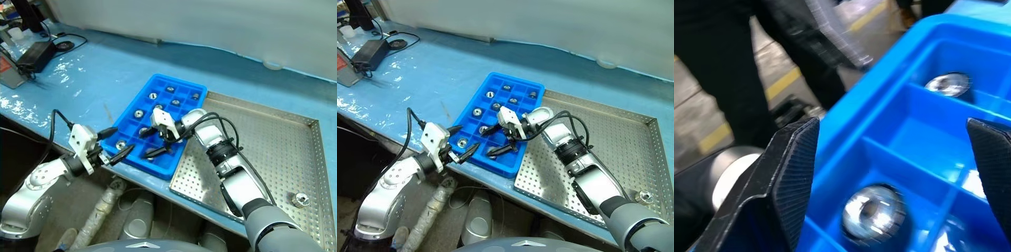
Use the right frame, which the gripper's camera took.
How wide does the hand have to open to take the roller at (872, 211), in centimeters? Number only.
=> 3.3
